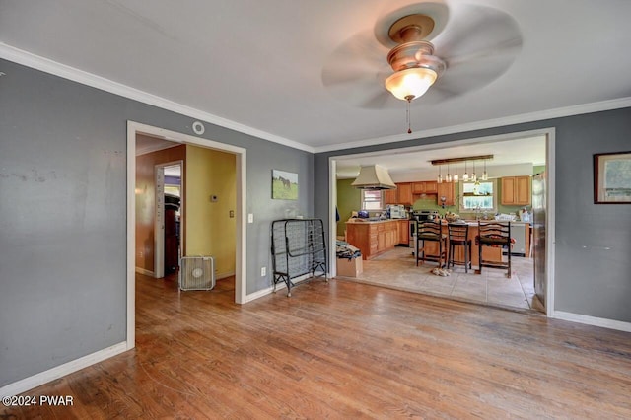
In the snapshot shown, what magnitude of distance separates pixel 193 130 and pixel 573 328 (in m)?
4.65

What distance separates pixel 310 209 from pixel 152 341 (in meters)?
3.06

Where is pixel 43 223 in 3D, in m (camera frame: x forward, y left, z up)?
(1.92, 2.02, -0.10)

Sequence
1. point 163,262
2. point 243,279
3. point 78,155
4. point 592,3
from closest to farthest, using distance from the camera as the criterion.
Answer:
point 592,3 < point 78,155 < point 243,279 < point 163,262

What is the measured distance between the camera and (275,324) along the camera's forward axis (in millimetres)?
2836

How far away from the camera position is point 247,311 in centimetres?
322

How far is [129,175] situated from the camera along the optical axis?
235 cm

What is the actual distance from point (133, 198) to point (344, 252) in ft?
11.1

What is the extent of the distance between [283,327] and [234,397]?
103cm

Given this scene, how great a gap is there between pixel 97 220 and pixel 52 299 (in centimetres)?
65

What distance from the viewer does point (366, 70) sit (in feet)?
6.75

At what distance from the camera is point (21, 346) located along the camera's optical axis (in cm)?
182

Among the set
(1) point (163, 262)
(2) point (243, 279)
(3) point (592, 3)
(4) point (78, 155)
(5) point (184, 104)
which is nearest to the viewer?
(3) point (592, 3)

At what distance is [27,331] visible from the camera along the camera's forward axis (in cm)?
185

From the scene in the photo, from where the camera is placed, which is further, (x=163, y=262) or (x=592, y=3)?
(x=163, y=262)

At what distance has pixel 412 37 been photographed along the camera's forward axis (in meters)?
1.60

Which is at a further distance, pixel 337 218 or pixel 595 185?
pixel 337 218

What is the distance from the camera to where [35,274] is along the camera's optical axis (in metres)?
1.88

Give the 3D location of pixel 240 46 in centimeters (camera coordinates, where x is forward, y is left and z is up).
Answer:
(176, 51, 111)

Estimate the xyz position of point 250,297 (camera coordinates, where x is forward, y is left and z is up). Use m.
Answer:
(3.59, 0.90, -1.21)

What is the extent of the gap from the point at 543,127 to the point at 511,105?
637 mm

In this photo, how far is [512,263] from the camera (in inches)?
223
